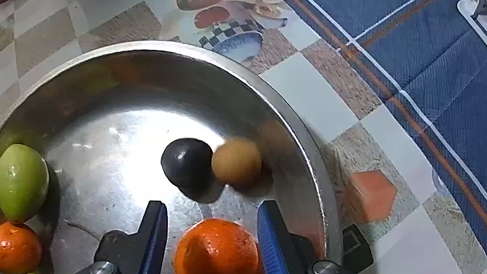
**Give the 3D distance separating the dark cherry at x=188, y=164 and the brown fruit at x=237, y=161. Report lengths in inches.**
1.0 inches

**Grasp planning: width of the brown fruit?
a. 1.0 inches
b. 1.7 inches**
a

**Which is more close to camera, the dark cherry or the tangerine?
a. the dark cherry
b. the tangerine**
b

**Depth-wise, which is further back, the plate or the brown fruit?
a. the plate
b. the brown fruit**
a

